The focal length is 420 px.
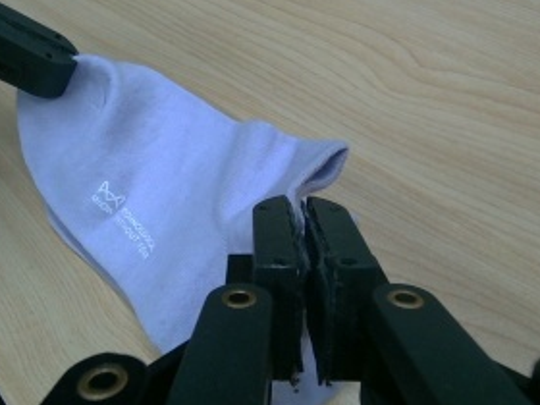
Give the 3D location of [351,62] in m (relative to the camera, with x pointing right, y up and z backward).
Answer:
(0.046, 0.079, -0.239)

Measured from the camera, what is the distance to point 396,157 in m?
0.199

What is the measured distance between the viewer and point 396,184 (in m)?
0.191

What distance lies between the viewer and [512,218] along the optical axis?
0.175m

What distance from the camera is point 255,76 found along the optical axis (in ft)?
0.794

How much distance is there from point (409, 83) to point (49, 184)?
0.186 meters

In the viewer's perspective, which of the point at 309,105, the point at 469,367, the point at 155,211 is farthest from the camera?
the point at 309,105

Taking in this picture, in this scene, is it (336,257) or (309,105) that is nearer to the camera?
(336,257)

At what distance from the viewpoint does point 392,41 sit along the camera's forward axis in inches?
9.65

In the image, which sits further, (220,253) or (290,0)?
(290,0)

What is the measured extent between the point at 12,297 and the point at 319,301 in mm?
159

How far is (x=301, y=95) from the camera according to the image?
0.750ft

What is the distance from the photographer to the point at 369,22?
0.844 ft

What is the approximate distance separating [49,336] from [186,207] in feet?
0.259

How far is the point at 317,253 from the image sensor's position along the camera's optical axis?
0.088 m

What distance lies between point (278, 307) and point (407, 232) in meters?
0.114

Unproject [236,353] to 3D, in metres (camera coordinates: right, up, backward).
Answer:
(-0.005, -0.021, -0.057)
